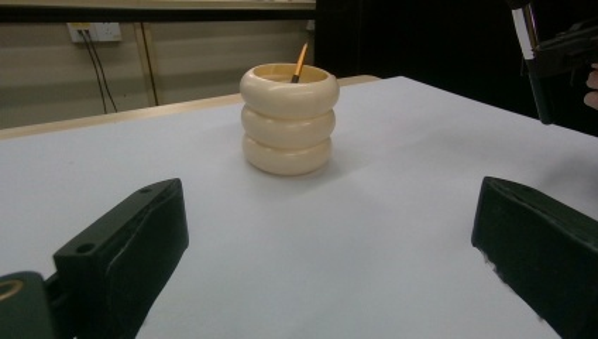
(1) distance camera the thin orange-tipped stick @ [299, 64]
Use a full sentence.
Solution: The depth of the thin orange-tipped stick @ [299, 64] is 13.4 in.
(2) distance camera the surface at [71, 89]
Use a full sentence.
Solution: The depth of the surface at [71, 89] is 48.7 in.
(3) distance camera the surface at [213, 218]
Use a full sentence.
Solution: The depth of the surface at [213, 218] is 10.5 in.
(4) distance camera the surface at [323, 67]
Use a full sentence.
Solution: The depth of the surface at [323, 67] is 61.3 in.
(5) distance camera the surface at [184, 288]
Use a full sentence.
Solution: The depth of the surface at [184, 288] is 8.1 in.
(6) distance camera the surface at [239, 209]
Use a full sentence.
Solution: The depth of the surface at [239, 209] is 10.9 in.
